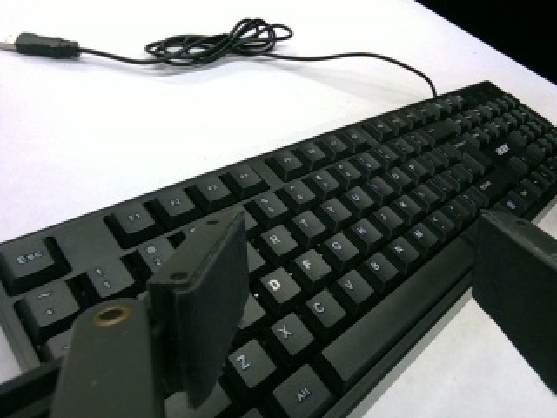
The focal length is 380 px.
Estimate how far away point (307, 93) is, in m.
0.32
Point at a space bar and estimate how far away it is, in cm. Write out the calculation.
Pixel: (362, 343)
Endpoints: (385, 300), (409, 327)
Size in the image = √((409 − 385)² + (327 − 300)²) = 36 px
Physical size ≈ 1.6 cm
Distance from the camera = focal length × physical size ÷ size in the image = 380 × 1.6 ÷ 36 = 16.9 cm
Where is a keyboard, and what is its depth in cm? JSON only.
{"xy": [362, 199], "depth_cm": 21.0}
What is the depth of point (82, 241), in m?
0.15
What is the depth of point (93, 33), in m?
0.29
